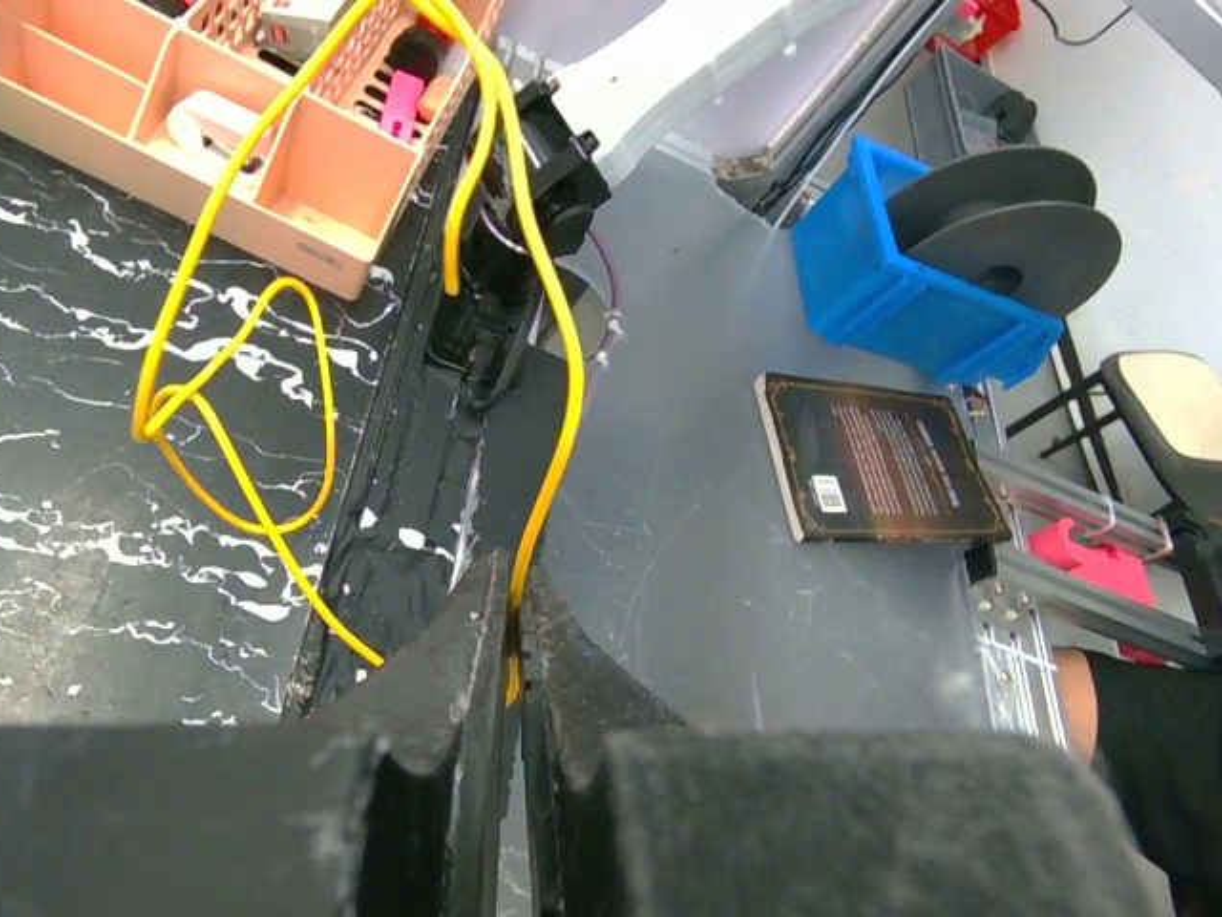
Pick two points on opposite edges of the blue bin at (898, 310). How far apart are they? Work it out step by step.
True span ≈ 26.1 cm
Edges: (810, 208), (1040, 363)
Span in pixels = √((1040 − 810)² + (363 − 208)²) = 277 px
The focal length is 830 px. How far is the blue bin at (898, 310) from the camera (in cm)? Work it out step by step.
Depth = focal length × true span / span in pixels = 830 × 26.1 / 277 = 78.2 cm
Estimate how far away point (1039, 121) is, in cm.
300.7
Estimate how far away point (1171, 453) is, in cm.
168.6
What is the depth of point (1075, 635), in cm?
76.1
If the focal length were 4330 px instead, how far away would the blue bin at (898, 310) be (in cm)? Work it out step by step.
Depth = focal length × true span / span in pixels = 4330 × 26.1 / 277 = 408.0 cm
